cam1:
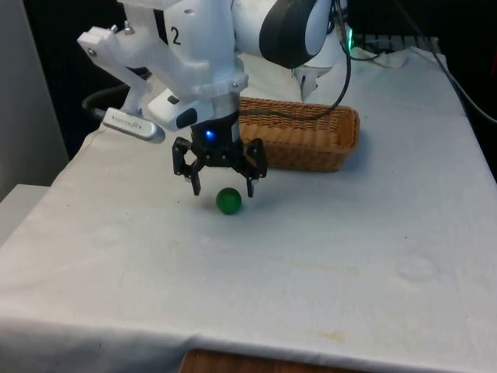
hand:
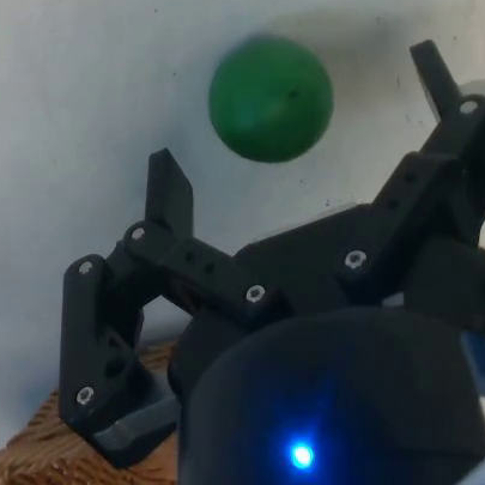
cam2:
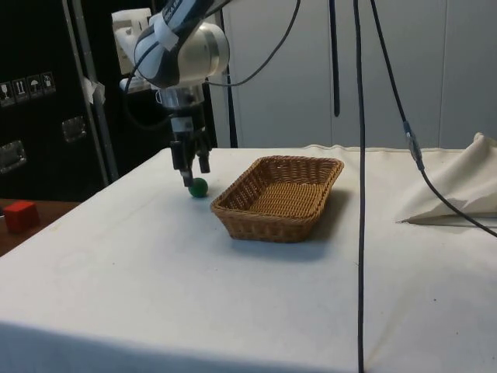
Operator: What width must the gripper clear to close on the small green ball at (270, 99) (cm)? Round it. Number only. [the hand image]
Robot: 4
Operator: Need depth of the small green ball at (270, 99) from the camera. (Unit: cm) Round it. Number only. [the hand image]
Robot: 24
